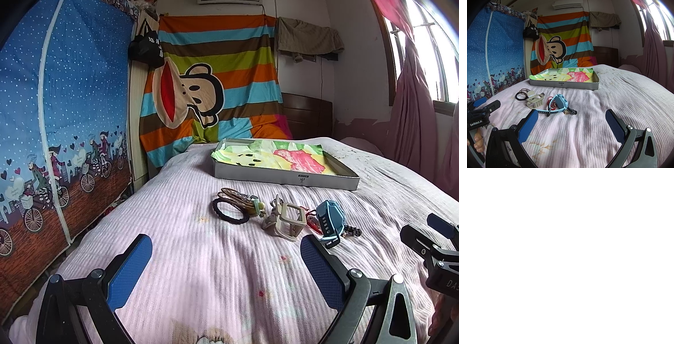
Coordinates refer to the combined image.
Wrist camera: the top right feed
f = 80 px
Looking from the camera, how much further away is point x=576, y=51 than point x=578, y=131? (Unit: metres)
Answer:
1.32 metres
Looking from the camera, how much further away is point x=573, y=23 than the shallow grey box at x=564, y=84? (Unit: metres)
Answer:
1.07 metres
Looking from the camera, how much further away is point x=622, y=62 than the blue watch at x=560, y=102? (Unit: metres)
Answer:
1.20 metres
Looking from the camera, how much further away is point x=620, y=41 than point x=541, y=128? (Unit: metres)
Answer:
1.23 metres
